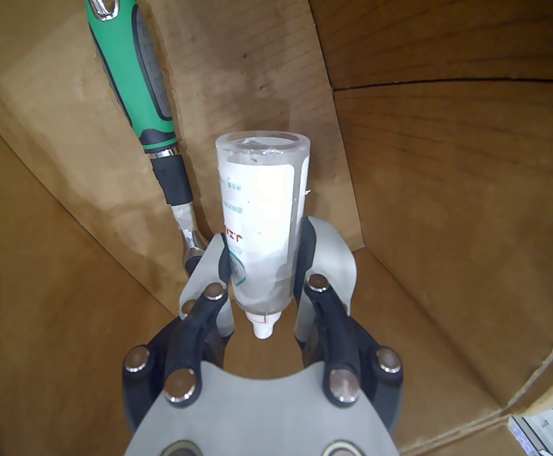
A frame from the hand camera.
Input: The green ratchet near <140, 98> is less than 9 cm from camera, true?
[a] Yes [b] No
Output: b
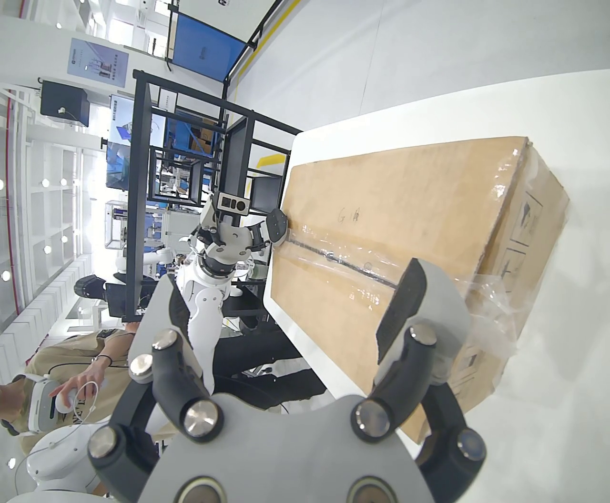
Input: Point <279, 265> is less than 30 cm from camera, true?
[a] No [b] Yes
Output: a
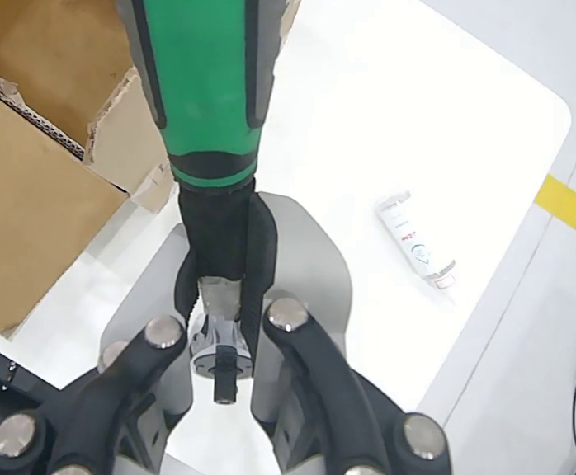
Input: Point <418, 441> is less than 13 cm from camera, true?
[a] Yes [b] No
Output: a
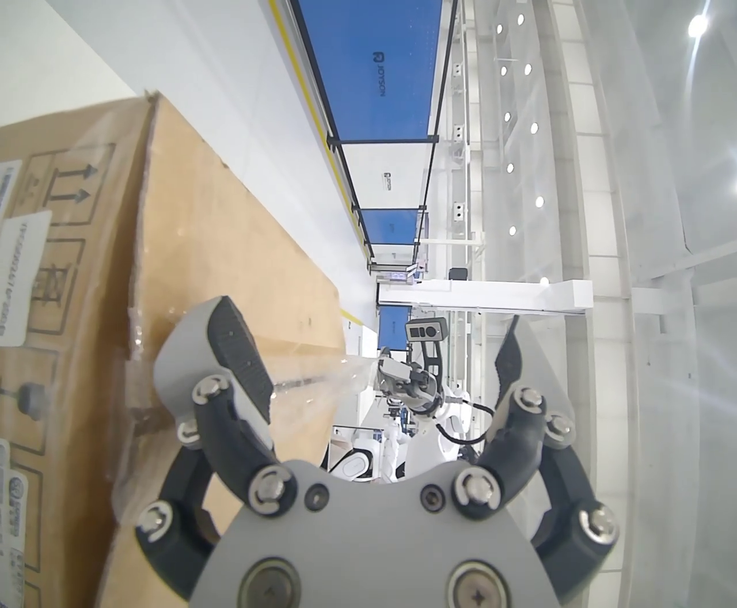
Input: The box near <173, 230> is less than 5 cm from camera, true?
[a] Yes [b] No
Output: b
